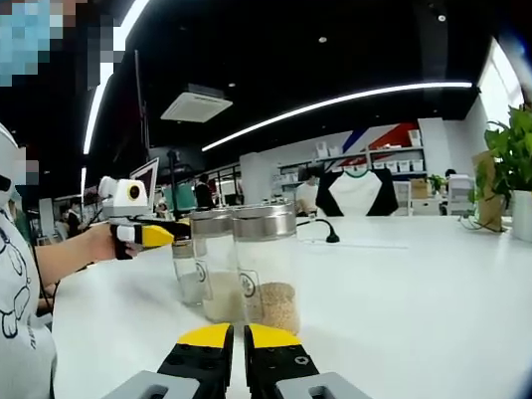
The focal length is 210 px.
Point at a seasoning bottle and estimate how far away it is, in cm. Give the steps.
Position in the image: (264, 227)
Opposite edges: (238, 270), (294, 268)
Apparent size = √((294 − 238)² + (270 − 268)²) = 56 px
Physical size ≈ 4.5 cm
Depth = focal length × physical size / apparent size = 210 × 4.5 / 56 = 16.9 cm
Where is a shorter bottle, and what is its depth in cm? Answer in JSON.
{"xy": [191, 287], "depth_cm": 26.2}
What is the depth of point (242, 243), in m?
0.17
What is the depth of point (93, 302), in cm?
27.6
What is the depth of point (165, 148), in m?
2.04
